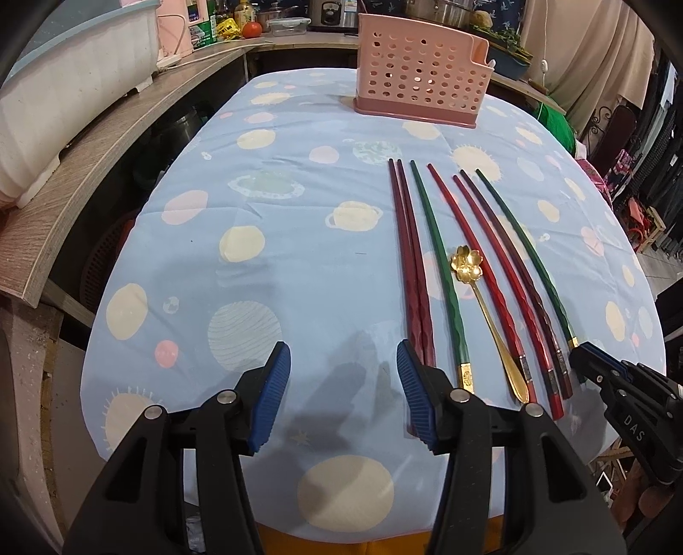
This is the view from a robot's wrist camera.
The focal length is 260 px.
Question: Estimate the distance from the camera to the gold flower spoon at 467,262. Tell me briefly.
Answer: 17.7 cm from the camera.

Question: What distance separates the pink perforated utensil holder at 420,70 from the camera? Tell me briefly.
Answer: Its depth is about 24.6 cm.

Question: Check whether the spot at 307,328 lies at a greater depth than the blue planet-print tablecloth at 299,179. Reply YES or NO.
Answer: NO

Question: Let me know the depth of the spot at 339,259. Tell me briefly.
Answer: I'd say 18.1 cm.

